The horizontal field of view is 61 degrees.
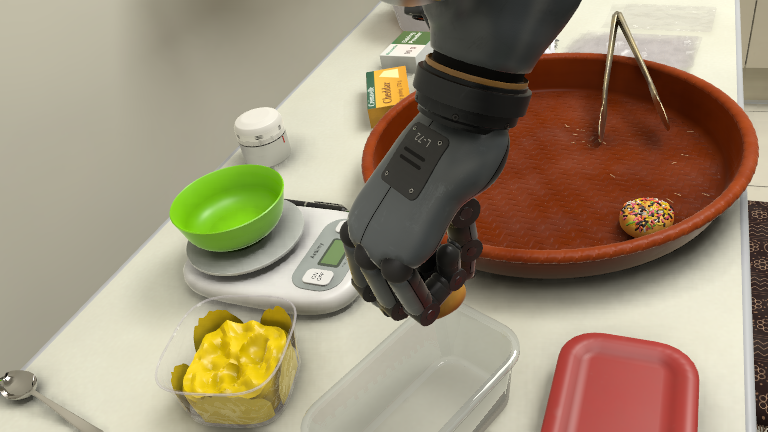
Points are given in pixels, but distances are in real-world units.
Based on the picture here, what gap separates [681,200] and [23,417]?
2.116ft

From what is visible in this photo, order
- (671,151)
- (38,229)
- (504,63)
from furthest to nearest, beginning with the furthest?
(38,229) > (671,151) > (504,63)

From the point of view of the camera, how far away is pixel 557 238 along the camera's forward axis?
64.1 cm

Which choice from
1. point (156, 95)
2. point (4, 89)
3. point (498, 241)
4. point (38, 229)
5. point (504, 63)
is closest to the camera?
point (504, 63)

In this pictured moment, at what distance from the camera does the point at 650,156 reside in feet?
2.367

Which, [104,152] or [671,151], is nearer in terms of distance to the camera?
[671,151]

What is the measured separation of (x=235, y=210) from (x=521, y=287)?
310mm

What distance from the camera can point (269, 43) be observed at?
1.487 metres

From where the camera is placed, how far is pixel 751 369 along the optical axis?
0.493m

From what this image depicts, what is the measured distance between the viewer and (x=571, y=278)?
1.966 feet

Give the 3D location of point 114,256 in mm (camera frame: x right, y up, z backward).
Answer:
(-461, -69, -1128)

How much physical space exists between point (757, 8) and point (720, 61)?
3.985 feet

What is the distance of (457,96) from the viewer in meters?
0.340

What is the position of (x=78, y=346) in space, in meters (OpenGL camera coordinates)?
(-0.295, -0.126, -0.637)

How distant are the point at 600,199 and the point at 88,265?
0.818 m

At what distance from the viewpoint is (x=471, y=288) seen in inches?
24.03

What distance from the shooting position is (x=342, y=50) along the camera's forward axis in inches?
43.72

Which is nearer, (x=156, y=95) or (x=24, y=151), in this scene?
(x=24, y=151)

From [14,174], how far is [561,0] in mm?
871

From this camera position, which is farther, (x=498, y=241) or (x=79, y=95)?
(x=79, y=95)

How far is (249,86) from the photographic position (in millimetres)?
1434

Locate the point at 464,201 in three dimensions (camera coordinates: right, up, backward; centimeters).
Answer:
(4.5, 0.8, -36.6)

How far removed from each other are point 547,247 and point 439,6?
0.354 m
